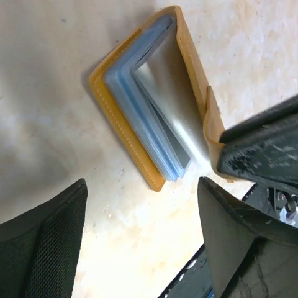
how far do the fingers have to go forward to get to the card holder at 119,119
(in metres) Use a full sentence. Moving straight along its axis, the tool tip reaches the level of the card holder at 119,119 after 0.039 m.
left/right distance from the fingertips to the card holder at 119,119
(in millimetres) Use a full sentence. The left/right displacement of the card holder at 119,119 relative to the tool tip is 15 mm left.
